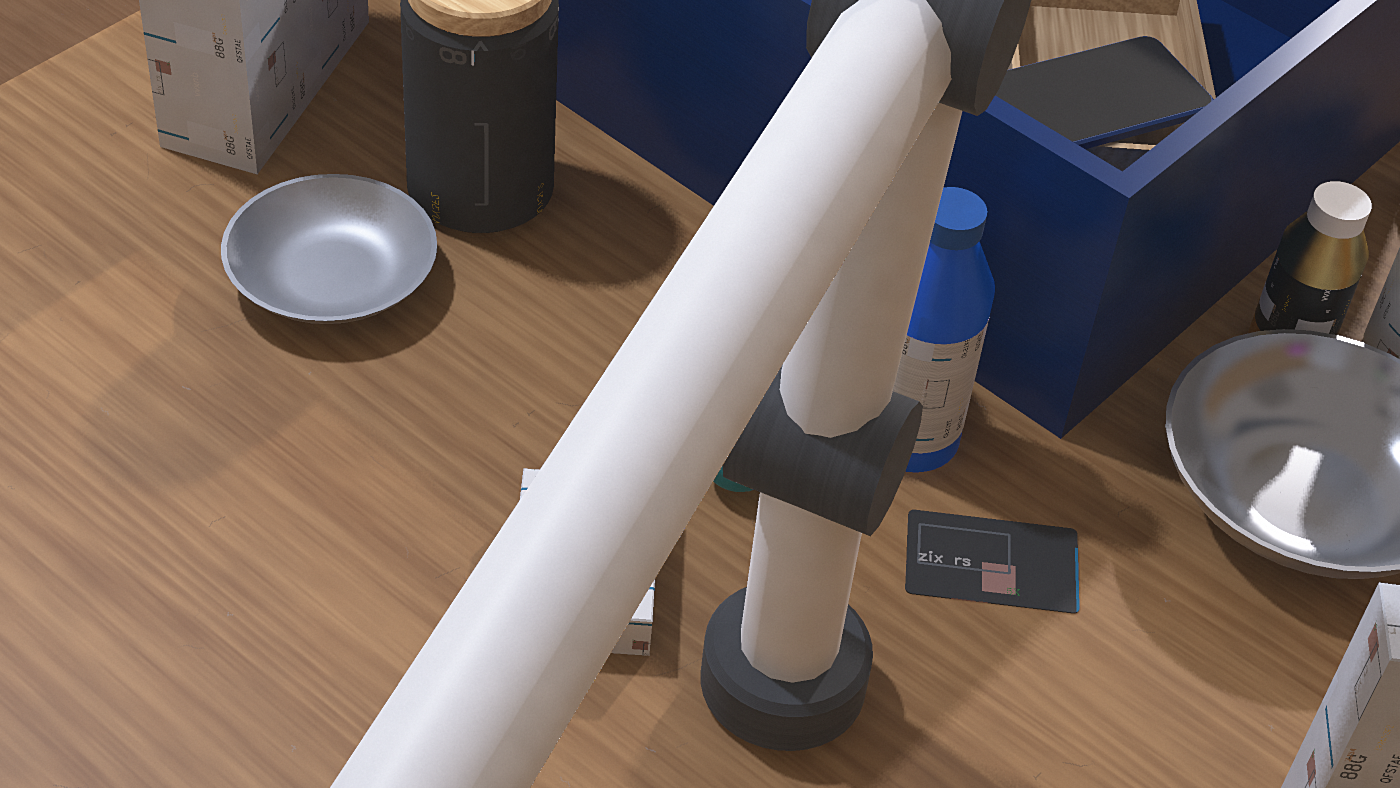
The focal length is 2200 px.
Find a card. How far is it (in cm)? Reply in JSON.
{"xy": [992, 561], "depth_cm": 109.4}
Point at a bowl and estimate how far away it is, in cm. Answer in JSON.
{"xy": [329, 248], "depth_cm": 120.9}
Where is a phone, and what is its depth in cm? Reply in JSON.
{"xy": [1106, 92], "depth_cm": 127.1}
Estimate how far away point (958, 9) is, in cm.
75.2
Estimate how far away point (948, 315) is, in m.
1.050
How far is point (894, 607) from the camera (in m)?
1.071
